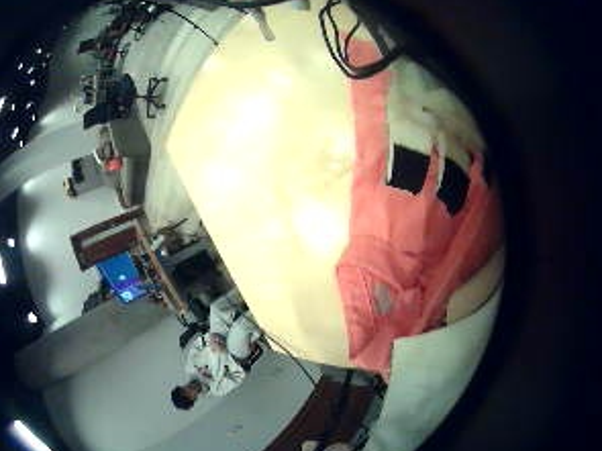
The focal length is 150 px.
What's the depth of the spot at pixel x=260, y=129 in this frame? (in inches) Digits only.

8.6

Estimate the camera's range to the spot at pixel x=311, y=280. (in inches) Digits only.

10.9

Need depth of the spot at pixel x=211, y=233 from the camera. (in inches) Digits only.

14.0

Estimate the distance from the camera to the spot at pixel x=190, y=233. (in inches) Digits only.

69.7

